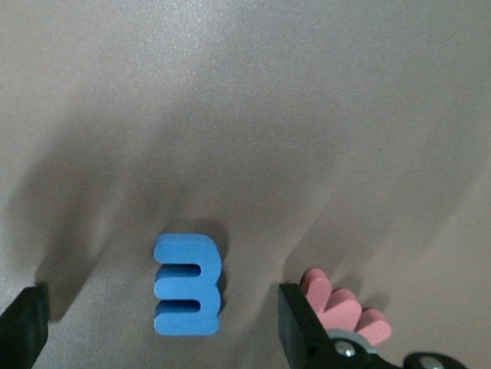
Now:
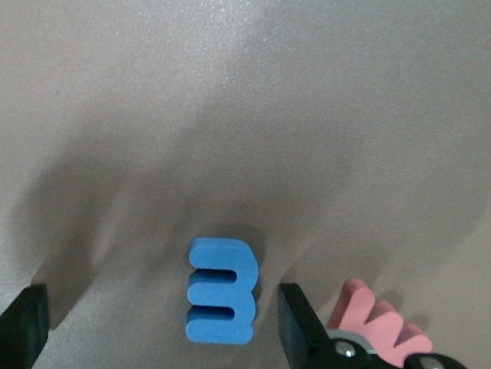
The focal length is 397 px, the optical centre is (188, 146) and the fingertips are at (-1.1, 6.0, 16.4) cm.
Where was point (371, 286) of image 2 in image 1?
[329, 276]
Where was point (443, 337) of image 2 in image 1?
[401, 321]
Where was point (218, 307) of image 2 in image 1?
[185, 300]
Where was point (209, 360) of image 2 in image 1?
[179, 352]
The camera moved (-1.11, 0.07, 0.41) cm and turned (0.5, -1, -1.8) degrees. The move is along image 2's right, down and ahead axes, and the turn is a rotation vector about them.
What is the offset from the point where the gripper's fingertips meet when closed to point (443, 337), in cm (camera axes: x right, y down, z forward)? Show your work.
In image 1: (401, 321)
Lens distortion: small
Without the rotation = (401, 321) rotated by (-0.5, 1, 1.8) degrees = (405, 334)
Parallax in x = 405 - 443 = -38 px
Pixels from centre = 405 - 188 = 217 px
Depth = (focal length * move right - pixels from centre * move ahead) / parallax = (397 * (-1.11) - 217 * 0.41) / (-38) = (-440.67 - 88.97) / (-38) = -529.64 / (-38) = 13.9 cm
Right of the camera = (x - centre x) * depth / focal length = (443 - 188) * 13.9 / 397 = 8.9 cm
Down from the camera = (y - centre y) * depth / focal length = (337 - 146) * 13.9 / 397 = 6.7 cm
From the fingertips = (right, down, depth) - fingertips = (8.9, 6.7, 13.9) - (-1.1, 6.0, 16.4) = (10.0, 0.7, -2.5) cm
Would the fingertips close on that exact spot? no
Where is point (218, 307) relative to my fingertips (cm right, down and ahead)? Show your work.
In image 1: (185, 300)
Lens distortion: small
Without the rotation = (185, 300) rotated by (-0.5, 1, 1.8) degrees = (187, 304)
Parallax in x = 187 - 218 = -31 px
Pixels from centre = 187 - 188 = -1 px
Depth = (focal length * move right - pixels from centre * move ahead) / parallax = (397 * (-1.11) - (-1) * 0.41) / (-31) = (-440.67 - (-0.41)) / (-31) = -440.26 / (-31) = 14.2 cm
Right of the camera = (x - centre x) * depth / focal length = (218 - 188) * 14.2 / 397 = 1.1 cm
Down from the camera = (y - centre y) * depth / focal length = (307 - 146) * 14.2 / 397 = 5.8 cm
From the fingertips = (right, down, depth) - fingertips = (1.1, 5.8, 14.2) - (-1.1, 6.0, 16.4) = (2.2, -0.2, -2.2) cm
Would the fingertips close on that exact spot? maybe
